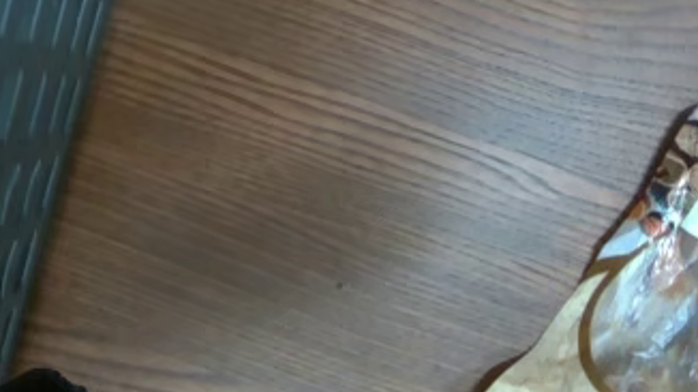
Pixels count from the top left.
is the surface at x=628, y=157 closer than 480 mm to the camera yep
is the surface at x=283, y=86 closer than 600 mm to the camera yep
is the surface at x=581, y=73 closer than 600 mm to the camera yep
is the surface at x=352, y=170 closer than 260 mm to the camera nope
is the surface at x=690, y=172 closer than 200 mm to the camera nope
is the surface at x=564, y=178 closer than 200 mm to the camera nope
